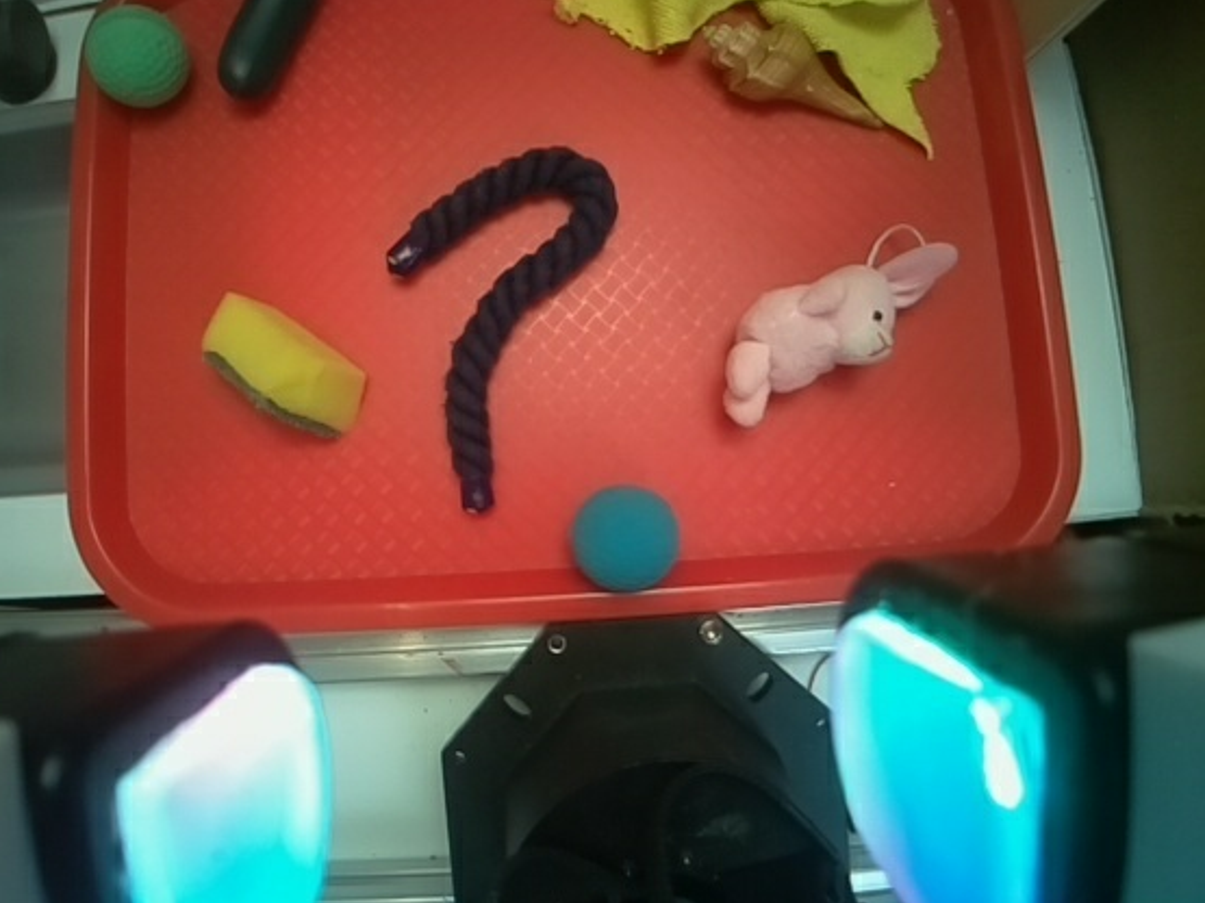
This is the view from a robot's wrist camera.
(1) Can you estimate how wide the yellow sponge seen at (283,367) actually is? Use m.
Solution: 0.034
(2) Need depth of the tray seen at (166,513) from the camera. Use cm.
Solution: 28.7
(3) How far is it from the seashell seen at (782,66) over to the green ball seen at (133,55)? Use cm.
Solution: 26.4
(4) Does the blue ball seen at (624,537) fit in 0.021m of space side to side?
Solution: No
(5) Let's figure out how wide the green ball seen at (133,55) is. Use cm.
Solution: 4.1
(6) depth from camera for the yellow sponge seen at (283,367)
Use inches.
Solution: 10.3
